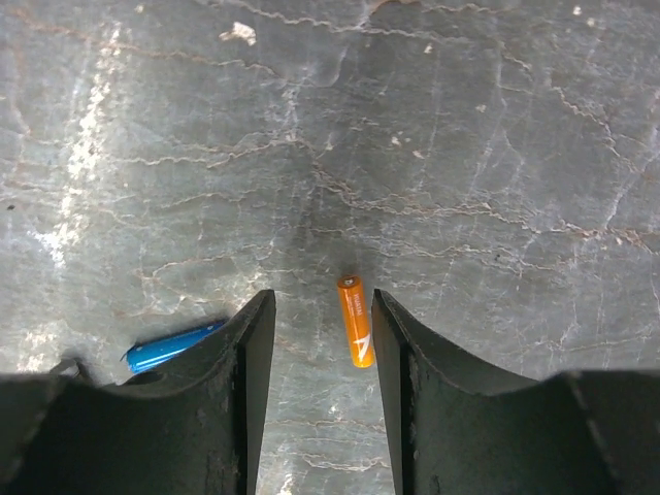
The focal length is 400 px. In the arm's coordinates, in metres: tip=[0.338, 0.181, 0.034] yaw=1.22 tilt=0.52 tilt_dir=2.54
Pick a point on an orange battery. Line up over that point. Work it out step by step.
Orange battery: pixel (352, 293)
Going straight down, the gripper lands at: (315, 273)
Gap right in the picture ≈ 0.014 m
Gap up in the picture ≈ -0.007 m
Picture right, in the arm's axes = (cos(yaw), sin(yaw)) = (cos(1.22), sin(1.22)) = (0.344, 0.939)
Picture up, in the arm's axes = (-sin(yaw), cos(yaw)) = (-0.939, 0.344)
Move = gap right × picture right + gap up × picture up = 0.014 × (0.344, 0.939) + (-0.007) × (-0.939, 0.344) = (0.011, 0.011) m
New position = tip + move = (0.338, 0.181) + (0.011, 0.011) = (0.349, 0.192) m
Length of the move = √(0.011² + 0.011²) = 0.016 m
Already lined up (within 0.02 m)? 0.016 < 0.02, so yes
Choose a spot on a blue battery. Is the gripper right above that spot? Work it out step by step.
Blue battery: pixel (142, 356)
Going straight down, the gripper lands at: (315, 273)
Gap right in the picture ≈ -0.073 m
Gap up in the picture ≈ -0.029 m
Picture right, in the arm's axes = (cos(yaw), sin(yaw)) = (cos(1.22), sin(1.22)) = (0.344, 0.939)
Picture up, in the arm's axes = (-sin(yaw), cos(yaw)) = (-0.939, 0.344)
Move = gap right × picture right + gap up × picture up = -0.073 × (0.344, 0.939) + (-0.029) × (-0.939, 0.344) = (0.002, -0.079) m
New position = tip + move = (0.338, 0.181) + (0.002, -0.079) = (0.340, 0.102) m
Length of the move = √(0.002² + (-0.079)²) = 0.079 m
Lined up (within 0.02 m)? 0.079 ≥ 0.02, so no
